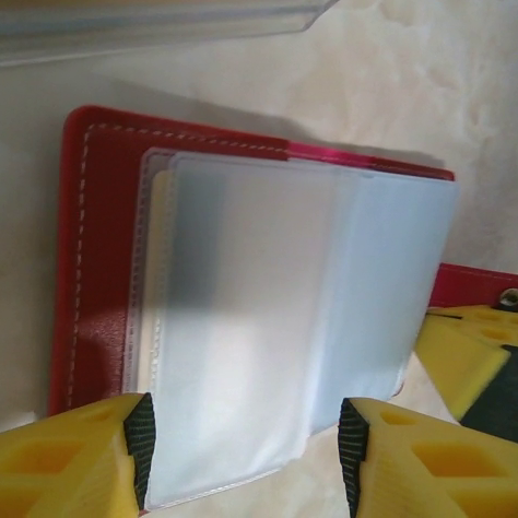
In the camera's picture, would you move the gripper up or down to point at the red cover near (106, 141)?

Up

Measure the sideways offset of the red cover from the jaws.

2.8 cm to the left

What's the approach-axis offset to the red cover from the fingertips?

Approx. 1.6 cm

